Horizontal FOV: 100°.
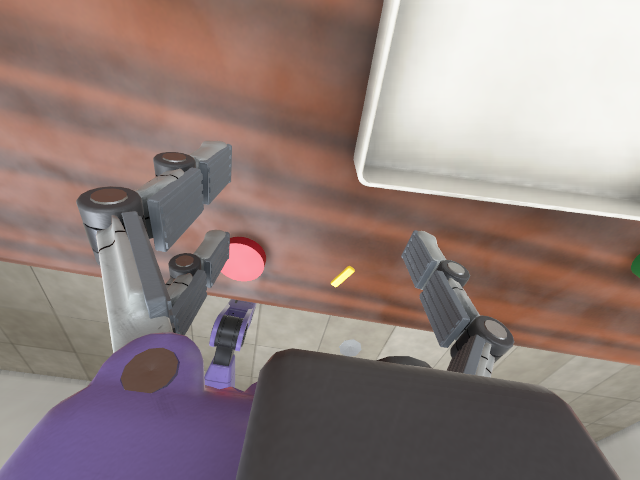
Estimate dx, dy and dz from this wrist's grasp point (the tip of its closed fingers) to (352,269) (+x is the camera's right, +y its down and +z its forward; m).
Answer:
(0.019, 0.021, 0.007)

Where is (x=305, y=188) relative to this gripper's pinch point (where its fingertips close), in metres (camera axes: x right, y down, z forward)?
(-0.012, -0.035, 0.046)

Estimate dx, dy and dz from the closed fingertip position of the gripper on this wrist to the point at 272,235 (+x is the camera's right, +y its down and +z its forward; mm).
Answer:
(-41, 0, 71)

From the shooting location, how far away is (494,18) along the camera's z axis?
140 millimetres

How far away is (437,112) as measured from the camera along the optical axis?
0.17 meters

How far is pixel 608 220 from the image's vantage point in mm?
209

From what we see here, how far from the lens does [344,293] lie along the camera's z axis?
261 millimetres

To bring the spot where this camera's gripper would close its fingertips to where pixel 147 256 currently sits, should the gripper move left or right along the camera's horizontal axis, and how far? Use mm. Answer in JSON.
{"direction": "left", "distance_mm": 41}

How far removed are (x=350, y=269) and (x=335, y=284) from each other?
0.59 inches

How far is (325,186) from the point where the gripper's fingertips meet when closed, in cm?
5.8

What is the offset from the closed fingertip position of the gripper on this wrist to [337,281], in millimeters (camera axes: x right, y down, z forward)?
(10, 29, 12)

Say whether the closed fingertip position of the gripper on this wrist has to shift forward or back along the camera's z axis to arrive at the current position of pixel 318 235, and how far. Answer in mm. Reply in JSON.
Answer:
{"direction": "forward", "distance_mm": 70}

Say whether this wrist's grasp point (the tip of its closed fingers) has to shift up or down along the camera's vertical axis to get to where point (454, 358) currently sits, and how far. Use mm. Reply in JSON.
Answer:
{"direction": "down", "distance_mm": 52}

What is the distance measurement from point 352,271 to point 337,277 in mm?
11

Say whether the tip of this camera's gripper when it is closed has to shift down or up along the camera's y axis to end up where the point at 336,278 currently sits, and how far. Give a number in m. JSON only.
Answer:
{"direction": "down", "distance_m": 0.028}

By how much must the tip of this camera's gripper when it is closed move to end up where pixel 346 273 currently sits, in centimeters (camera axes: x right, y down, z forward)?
(1.5, 2.4, 0.8)

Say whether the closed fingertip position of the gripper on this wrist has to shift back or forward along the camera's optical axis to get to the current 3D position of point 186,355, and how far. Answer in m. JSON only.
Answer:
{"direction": "back", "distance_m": 0.109}

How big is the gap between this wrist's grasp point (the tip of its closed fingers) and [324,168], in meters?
0.06

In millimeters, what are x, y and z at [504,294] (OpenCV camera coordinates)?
(177, 52, 256)
